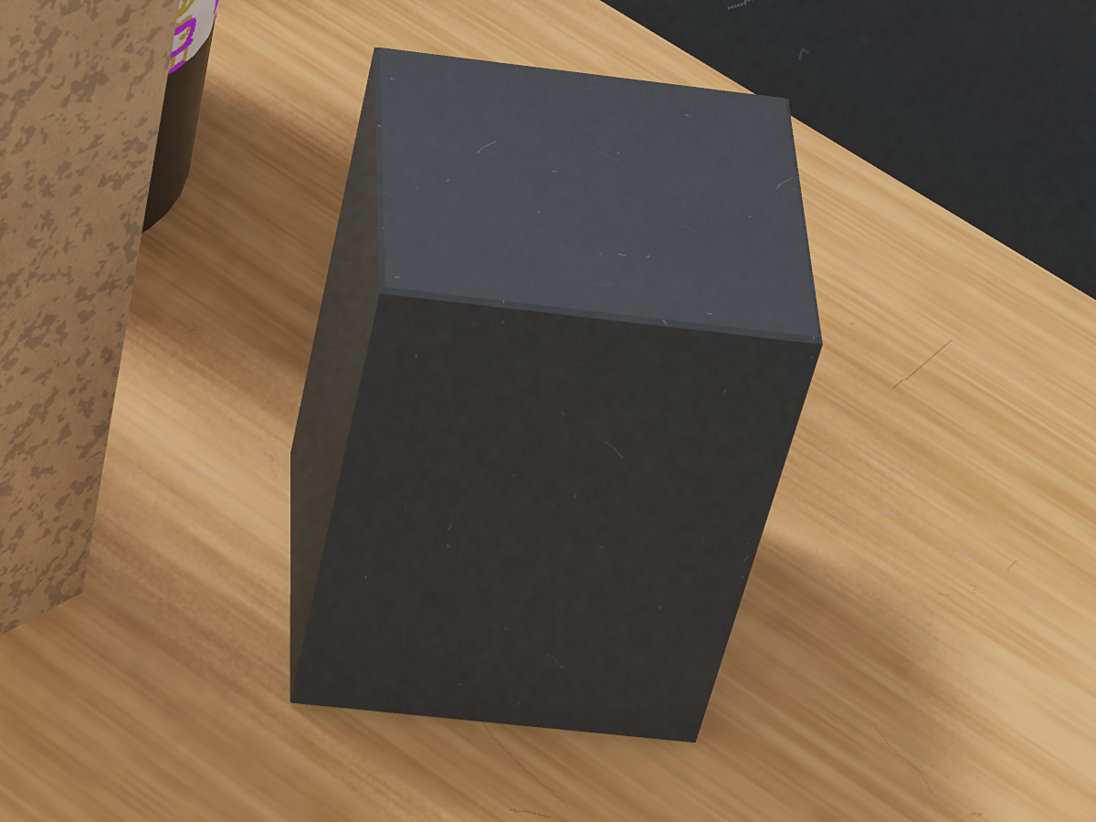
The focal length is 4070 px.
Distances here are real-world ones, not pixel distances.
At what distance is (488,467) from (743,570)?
0.051 meters

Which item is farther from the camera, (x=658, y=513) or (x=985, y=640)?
(x=985, y=640)

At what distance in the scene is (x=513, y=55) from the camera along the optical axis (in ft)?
2.831

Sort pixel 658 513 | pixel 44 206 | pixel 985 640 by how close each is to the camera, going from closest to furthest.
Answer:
pixel 44 206
pixel 658 513
pixel 985 640

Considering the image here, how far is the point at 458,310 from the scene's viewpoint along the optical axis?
65.2 cm

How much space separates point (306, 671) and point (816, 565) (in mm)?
110

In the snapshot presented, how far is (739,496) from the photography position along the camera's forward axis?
0.683 m

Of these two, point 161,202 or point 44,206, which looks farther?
point 161,202

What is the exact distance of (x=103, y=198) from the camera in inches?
25.73

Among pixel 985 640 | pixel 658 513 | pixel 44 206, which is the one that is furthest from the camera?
pixel 985 640

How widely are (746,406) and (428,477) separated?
0.054 m

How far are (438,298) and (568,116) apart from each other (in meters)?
0.055

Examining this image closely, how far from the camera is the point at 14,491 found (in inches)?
27.06

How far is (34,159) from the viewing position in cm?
63.3

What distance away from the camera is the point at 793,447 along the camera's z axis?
788 millimetres

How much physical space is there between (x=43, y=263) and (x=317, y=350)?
3.54 inches

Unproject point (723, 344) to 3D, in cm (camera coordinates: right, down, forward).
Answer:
(2.8, -1.1, 66.0)

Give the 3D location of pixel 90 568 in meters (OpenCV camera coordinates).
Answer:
(-0.082, 0.028, 0.729)

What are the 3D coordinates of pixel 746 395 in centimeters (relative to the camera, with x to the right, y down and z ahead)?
(3.3, -0.2, 66.8)

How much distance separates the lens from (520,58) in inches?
33.95

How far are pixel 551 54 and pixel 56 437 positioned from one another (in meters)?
0.213

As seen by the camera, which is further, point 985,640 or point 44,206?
point 985,640

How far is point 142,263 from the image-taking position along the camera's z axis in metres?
0.791
